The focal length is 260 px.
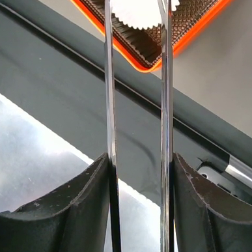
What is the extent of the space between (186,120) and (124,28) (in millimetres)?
120

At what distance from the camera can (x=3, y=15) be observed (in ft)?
1.087

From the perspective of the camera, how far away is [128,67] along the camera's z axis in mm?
289

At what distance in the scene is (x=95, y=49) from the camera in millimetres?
298

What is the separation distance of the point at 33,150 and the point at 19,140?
27 mm

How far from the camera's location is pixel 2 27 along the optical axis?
339 millimetres

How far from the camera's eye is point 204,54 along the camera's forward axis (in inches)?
9.27

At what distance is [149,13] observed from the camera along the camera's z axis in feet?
0.696

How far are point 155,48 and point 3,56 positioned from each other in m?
0.236

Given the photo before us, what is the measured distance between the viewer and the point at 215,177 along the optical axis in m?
0.276

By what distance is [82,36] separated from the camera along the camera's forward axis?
11.77 inches

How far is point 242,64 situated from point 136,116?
129 mm

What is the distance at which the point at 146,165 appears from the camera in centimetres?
32.3

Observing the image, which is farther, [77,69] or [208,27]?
[77,69]

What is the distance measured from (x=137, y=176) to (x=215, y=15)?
0.212 meters

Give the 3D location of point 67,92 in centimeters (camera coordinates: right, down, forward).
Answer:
(-7.4, -4.3, 33.4)

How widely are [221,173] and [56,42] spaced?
250mm

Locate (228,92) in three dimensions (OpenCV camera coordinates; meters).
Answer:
(0.100, -0.032, 0.240)

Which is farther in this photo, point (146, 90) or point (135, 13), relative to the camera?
point (146, 90)

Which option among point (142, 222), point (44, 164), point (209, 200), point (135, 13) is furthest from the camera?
point (44, 164)

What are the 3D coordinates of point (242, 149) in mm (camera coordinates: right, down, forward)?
(126, 25, 265)

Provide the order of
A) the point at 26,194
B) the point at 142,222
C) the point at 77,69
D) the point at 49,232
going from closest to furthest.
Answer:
the point at 49,232 → the point at 77,69 → the point at 142,222 → the point at 26,194
